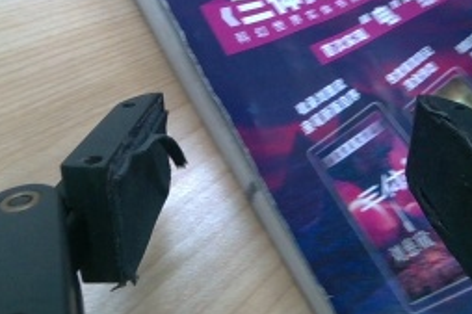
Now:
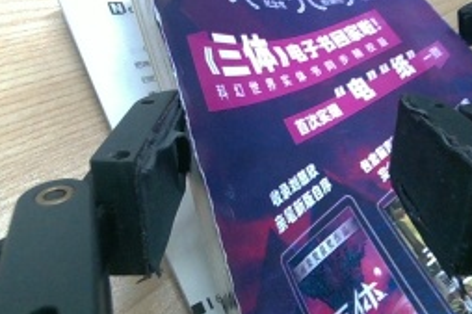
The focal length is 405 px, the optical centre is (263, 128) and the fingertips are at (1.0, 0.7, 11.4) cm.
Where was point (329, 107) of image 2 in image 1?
[354, 32]
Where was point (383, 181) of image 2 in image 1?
[409, 91]
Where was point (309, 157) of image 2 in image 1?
[336, 73]
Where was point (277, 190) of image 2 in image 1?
[304, 102]
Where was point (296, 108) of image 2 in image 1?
[322, 36]
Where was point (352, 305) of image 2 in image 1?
[379, 187]
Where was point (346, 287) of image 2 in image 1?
[374, 173]
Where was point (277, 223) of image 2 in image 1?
[304, 127]
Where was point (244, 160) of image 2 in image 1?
[268, 83]
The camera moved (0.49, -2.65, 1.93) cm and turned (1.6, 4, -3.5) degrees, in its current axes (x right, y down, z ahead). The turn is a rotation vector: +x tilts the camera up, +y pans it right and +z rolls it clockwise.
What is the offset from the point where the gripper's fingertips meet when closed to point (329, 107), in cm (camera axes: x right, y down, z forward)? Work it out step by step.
Same point in image 1: (354, 32)
Lens distortion: small
With the camera's turn undone = (354, 32) rotated by (-1.6, -4, 3.5) degrees = (329, 50)
Parallax in y = 50 - 107 = -57 px
Pixels from centre = 50 - 128 = -78 px
Depth = (focal length · move down - pixels from centre · move ahead) / parallax = (405 · (-2.65) - (-78) · 1.93) / (-57) = (-1073.25 - (-150.54)) / (-57) = -922.71 / (-57) = 16.2 cm
Right of the camera = (x - centre x) · depth / focal length = (329 - 263) · 16.2 / 405 = 2.6 cm
Down from the camera = (y - centre y) · depth / focal length = (107 - 128) · 16.2 / 405 = -0.8 cm
Offset = (right, down, depth) - fingertips = (2.6, -0.8, 16.2) - (1.0, 0.7, 11.4) = (1.6, -1.5, 4.8) cm
Between the fingers? no
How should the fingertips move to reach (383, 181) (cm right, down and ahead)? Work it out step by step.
Same point in image 1: (409, 91)
Lens distortion: small
With the camera's turn undone = (409, 91) rotated by (-1.6, -4, 3.5) degrees = (379, 111)
Parallax in y = 111 - 181 = -70 px
Pixels from centre = 111 - 128 = -17 px
Depth = (focal length · move down - pixels from centre · move ahead) / parallax = (405 · (-2.65) - (-17) · 1.93) / (-70) = (-1073.25 - (-32.81)) / (-70) = -1040.44 / (-70) = 14.9 cm
Right of the camera = (x - centre x) · depth / focal length = (383 - 263) · 14.9 / 405 = 4.4 cm
Down from the camera = (y - centre y) · depth / focal length = (181 - 128) · 14.9 / 405 = 1.9 cm
Offset = (right, down, depth) - fingertips = (4.4, 1.9, 14.9) - (1.0, 0.7, 11.4) = (3.4, 1.2, 3.5) cm
Between the fingers? no
